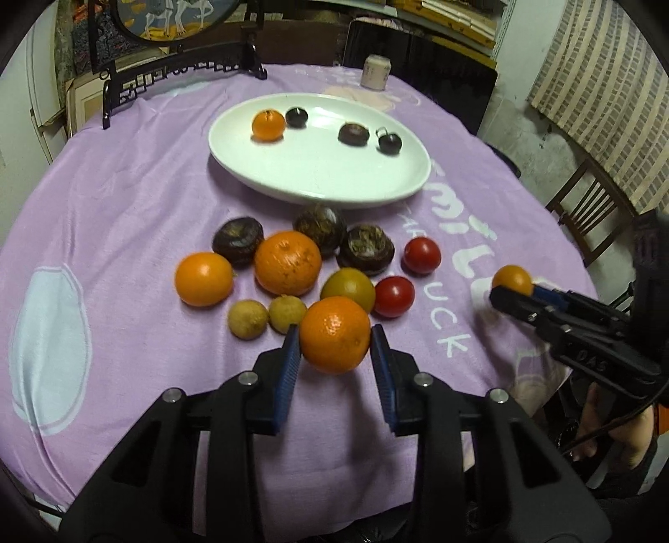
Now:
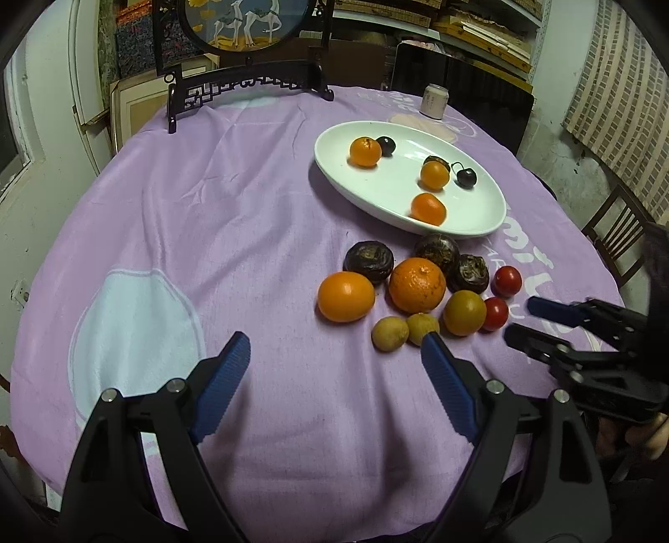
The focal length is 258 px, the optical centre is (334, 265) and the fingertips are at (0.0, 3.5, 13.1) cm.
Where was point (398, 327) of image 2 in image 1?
[248, 312]
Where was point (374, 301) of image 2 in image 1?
[235, 283]
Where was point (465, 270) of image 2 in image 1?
[355, 243]
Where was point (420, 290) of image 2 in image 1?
[278, 268]
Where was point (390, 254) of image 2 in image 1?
[259, 229]
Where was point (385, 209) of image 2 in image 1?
[265, 183]
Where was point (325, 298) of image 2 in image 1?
[180, 281]
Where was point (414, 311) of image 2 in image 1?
[279, 293]
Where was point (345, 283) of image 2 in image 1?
[203, 264]
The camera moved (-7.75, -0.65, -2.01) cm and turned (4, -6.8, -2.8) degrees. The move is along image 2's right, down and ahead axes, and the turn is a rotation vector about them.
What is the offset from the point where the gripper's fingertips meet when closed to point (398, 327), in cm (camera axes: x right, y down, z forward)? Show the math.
Match in image 1: (248, 312)
Lens distortion: small
With the camera's turn undone = (248, 312) rotated by (-4, 6.8, 2.8) degrees = (277, 326)
Disparity in x = 277 − 398 = -121 px
Pixels from centre = 277 − 334 = -57 px
Depth = (focal length × move right − pixels from centre × move ahead) / disparity = (258 × (-7.75) − (-57) × (-2.01)) / (-121) = (-1999.5 − 114.57) / (-121) = -2114.07 / (-121) = 17.5 cm
Right of the camera ≈ 4.5 cm
Down from the camera ≈ 4.4 cm
From the fingertips = (right, down, depth) − fingertips = (4.5, 4.4, 17.5) − (0.0, 3.5, 13.1) = (4.5, 0.9, 4.4) cm
Between the fingers? no
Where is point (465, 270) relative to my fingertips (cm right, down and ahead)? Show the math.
Match in image 1: (355, 243)
Lens distortion: too large to triangulate
Depth by eye ≈ 20.8 cm
Right of the camera ≈ 11.6 cm
Down from the camera ≈ 0.5 cm
From the fingertips = (right, down, depth) − fingertips = (11.6, 0.5, 20.8) − (0.0, 3.5, 13.1) = (11.6, -3.0, 7.7) cm
Between the fingers? no
